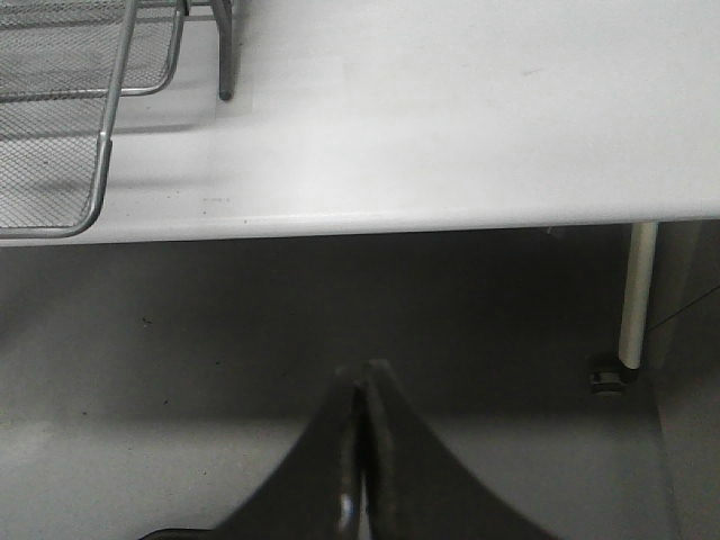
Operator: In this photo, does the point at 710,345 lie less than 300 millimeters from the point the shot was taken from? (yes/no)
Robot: No.
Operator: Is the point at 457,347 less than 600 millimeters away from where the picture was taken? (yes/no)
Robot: No.
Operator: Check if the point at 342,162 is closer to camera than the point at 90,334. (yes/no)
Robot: Yes.
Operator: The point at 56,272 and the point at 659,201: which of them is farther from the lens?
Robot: The point at 56,272.
